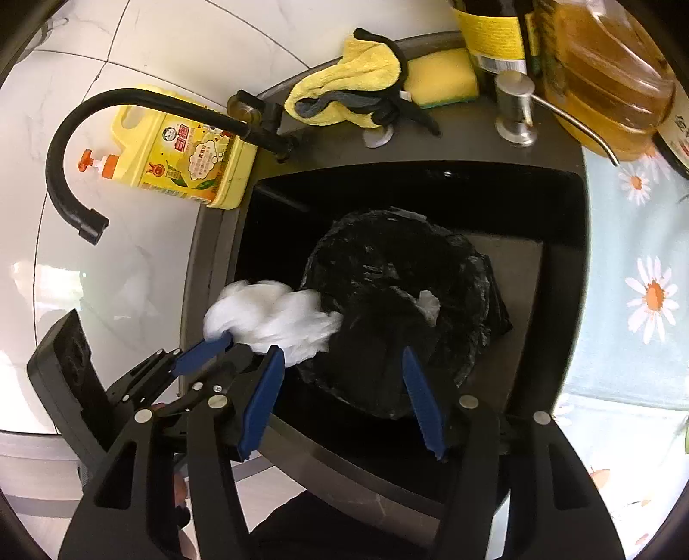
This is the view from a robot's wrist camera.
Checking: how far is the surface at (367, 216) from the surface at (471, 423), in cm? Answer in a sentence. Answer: The Euclidean distance from the surface at (367, 216) to the surface at (471, 423) measures 27.1 cm.
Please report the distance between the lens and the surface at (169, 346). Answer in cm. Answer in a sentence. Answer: Seen from the camera, the surface at (169, 346) lies at a depth of 37.1 cm.
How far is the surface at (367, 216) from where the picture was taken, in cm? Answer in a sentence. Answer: In this image, the depth of the surface at (367, 216) is roughly 30.5 cm.
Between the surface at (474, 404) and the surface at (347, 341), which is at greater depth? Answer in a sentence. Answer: For the surface at (474, 404) versus the surface at (347, 341), the deeper object is the surface at (347, 341).
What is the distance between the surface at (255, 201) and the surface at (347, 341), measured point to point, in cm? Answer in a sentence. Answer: Measured point to point, the surface at (255, 201) and the surface at (347, 341) are 24.1 cm apart.
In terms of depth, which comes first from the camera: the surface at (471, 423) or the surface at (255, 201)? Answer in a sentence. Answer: Between the surface at (471, 423) and the surface at (255, 201), the one that comes first in depth is the surface at (471, 423).
